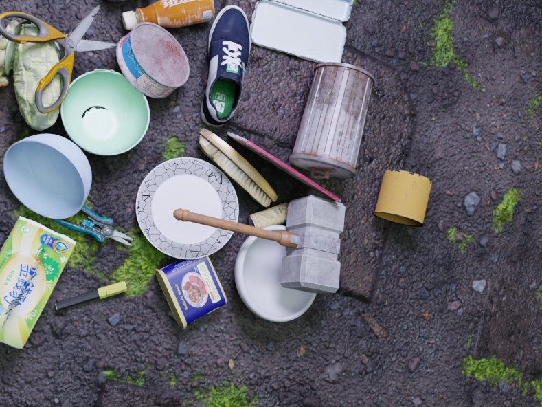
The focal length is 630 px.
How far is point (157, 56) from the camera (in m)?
1.094
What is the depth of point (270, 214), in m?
1.193
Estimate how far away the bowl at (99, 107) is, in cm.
109.5
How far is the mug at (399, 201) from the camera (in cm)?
128.4
